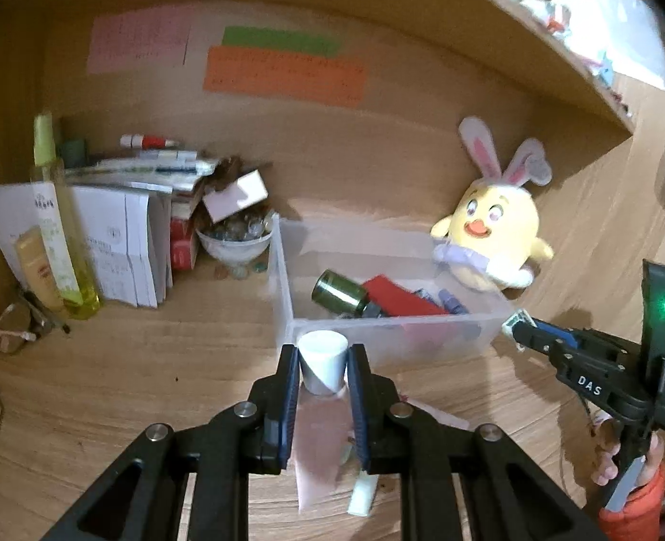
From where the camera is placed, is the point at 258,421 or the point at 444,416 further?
the point at 444,416

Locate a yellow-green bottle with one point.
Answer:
(60, 224)

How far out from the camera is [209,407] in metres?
0.212

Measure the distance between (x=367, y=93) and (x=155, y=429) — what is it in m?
0.415

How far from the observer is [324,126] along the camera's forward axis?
36.5cm

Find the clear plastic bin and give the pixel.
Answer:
(283,277)

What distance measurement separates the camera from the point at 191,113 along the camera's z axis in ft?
1.009

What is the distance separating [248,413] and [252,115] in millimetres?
362

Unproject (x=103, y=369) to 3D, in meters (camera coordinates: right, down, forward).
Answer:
(-0.215, 0.091, 0.203)

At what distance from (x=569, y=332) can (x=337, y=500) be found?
0.241 m

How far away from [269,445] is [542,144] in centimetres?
56.0

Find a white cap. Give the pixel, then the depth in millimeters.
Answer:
(321, 368), 114 millimeters

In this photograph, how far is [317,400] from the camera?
0.387 feet

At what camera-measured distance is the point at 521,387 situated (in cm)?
29.2

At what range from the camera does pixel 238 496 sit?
4.4 cm

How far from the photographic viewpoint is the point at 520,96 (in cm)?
37.4

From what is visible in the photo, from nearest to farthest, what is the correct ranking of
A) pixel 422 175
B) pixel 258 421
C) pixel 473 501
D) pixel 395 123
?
pixel 473 501 < pixel 258 421 < pixel 395 123 < pixel 422 175

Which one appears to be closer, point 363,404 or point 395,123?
point 363,404

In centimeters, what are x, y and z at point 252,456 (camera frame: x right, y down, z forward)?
(-2.0, 4.7, 6.2)

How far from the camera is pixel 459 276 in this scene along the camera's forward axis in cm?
38.8
